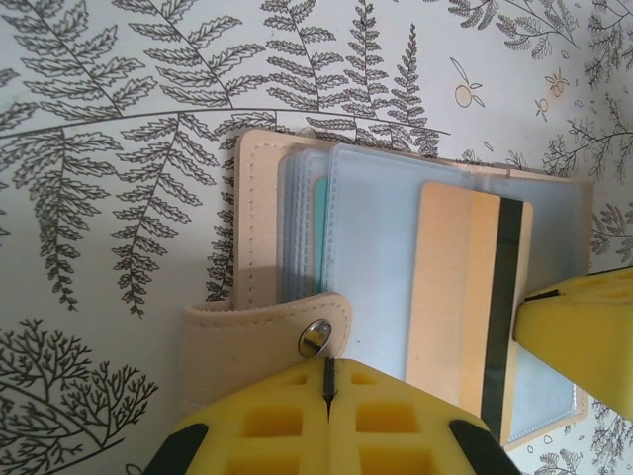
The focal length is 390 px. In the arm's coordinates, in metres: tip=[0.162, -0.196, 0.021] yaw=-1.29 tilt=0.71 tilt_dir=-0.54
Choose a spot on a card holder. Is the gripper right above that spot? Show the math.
Card holder: at (259, 218)
Spot straight below the gripper: (303, 366)
Offset right in the image ~ -0.015 m
Offset up in the image ~ 0.040 m
Image right, in the arm's axes = (cos(yaw), sin(yaw)) = (cos(-1.29), sin(-1.29)) = (0.277, -0.961)
Image up, in the arm's axes = (-sin(yaw), cos(yaw)) = (0.961, 0.277)
Move = offset right * image right + offset up * image up = -0.015 * (0.277, -0.961) + 0.040 * (0.961, 0.277) = (0.034, 0.025) m
Target = tip + move = (0.162, -0.196) + (0.034, 0.025) = (0.196, -0.171) m
Distance to move = sqrt(0.034**2 + 0.025**2) = 0.042 m
Lined up (within 0.02 m)? 0.042 >= 0.02, so no
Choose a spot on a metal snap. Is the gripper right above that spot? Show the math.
Metal snap: at (315, 337)
Spot straight below the gripper: (303, 366)
Offset right in the image ~ -0.004 m
Offset up in the image ~ 0.011 m
Image right, in the arm's axes = (cos(yaw), sin(yaw)) = (cos(-1.29), sin(-1.29)) = (0.277, -0.961)
Image up, in the arm's axes = (-sin(yaw), cos(yaw)) = (0.961, 0.277)
Move = offset right * image right + offset up * image up = -0.004 * (0.277, -0.961) + 0.011 * (0.961, 0.277) = (0.009, 0.007) m
Target = tip + move = (0.162, -0.196) + (0.009, 0.007) = (0.171, -0.189) m
Distance to move = sqrt(0.009**2 + 0.007**2) = 0.011 m
Lined up (within 0.02 m)? 0.011 < 0.02, so yes
